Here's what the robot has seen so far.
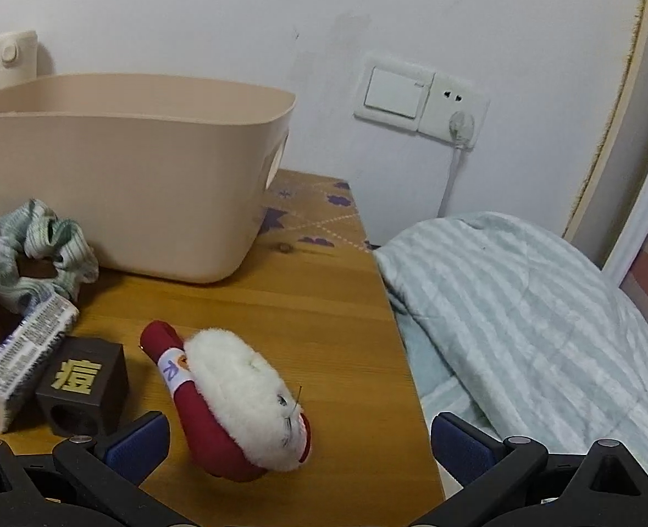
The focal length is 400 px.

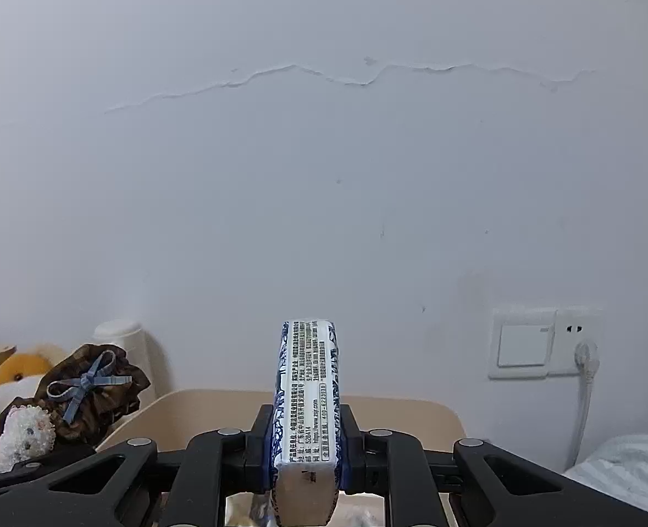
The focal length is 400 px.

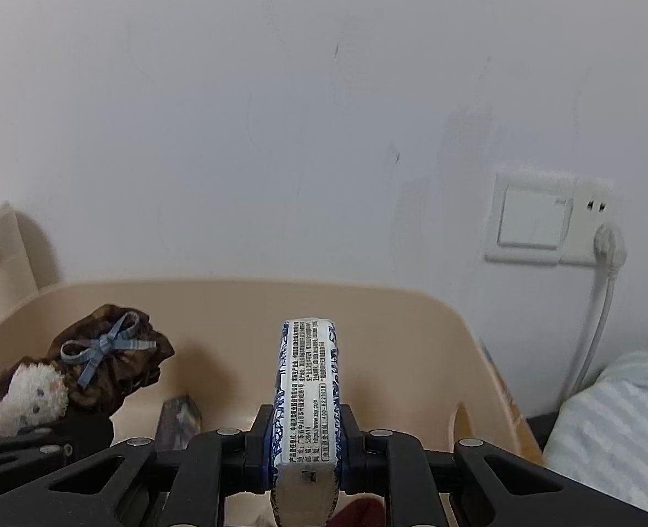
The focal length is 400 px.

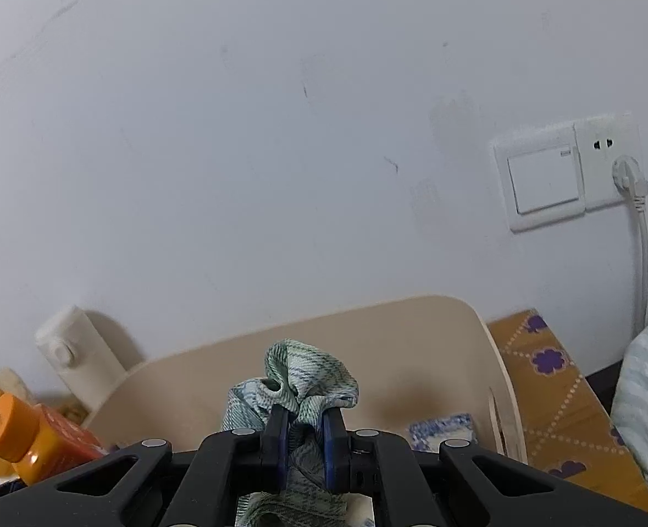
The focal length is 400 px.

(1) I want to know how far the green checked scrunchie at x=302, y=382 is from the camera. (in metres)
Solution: 0.127
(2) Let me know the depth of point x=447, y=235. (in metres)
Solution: 0.365
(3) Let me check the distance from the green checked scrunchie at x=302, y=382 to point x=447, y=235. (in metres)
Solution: 0.274
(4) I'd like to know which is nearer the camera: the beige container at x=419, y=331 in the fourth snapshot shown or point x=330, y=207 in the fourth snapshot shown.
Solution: beige container at x=419, y=331 in the fourth snapshot shown
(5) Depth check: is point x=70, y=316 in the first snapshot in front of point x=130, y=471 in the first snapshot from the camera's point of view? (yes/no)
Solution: No
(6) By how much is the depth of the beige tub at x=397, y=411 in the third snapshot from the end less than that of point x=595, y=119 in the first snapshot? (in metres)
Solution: 0.144
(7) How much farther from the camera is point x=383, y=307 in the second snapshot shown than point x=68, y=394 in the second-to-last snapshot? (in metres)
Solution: 0.323
